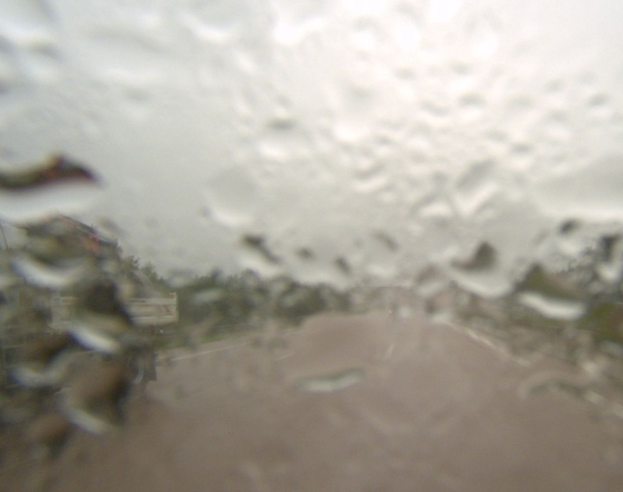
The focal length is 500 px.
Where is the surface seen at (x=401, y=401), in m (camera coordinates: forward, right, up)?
(8.13, 1.55, -2.61)

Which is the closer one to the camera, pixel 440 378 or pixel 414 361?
pixel 440 378

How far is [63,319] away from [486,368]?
8924 millimetres

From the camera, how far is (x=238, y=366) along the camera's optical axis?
1545 cm

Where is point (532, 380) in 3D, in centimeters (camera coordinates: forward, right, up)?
(946, 455, -274)

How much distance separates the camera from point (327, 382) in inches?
444

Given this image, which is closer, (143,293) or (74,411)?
(74,411)

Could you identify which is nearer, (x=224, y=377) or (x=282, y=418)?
(x=282, y=418)

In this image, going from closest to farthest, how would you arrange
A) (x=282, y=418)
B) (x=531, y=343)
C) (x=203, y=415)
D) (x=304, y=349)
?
1. (x=282, y=418)
2. (x=203, y=415)
3. (x=531, y=343)
4. (x=304, y=349)

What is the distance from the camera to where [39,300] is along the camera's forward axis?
27.1ft

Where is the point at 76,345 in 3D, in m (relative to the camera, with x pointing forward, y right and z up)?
(9.80, -4.05, -1.84)

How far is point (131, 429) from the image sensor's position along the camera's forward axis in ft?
25.5

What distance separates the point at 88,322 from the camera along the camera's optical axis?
29.6ft

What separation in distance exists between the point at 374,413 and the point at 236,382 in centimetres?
540

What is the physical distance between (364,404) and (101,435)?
3.90 metres

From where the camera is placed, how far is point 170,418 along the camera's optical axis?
8.35m

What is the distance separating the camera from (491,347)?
17429 millimetres

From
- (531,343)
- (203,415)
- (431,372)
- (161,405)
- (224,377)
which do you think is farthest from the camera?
(531,343)

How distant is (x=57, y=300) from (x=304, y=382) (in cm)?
511

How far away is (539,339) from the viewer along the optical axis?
47.8 ft

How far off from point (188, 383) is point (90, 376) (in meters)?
3.63

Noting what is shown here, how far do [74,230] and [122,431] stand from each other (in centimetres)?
441

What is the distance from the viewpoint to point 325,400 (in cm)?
901
